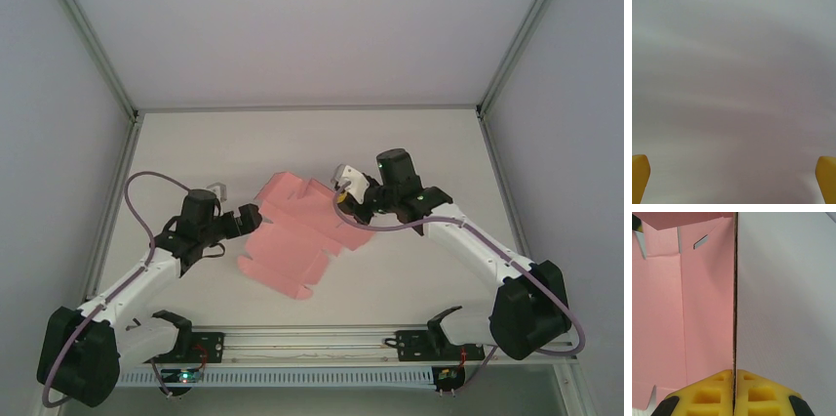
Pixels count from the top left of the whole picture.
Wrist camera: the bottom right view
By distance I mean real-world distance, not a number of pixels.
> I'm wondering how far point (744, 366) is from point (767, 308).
0.116 metres
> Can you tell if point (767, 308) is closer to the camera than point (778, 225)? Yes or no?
yes
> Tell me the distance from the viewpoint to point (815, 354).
0.282 metres
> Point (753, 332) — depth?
0.290 metres
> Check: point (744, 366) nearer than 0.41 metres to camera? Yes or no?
yes
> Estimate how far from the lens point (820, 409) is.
0.244 metres
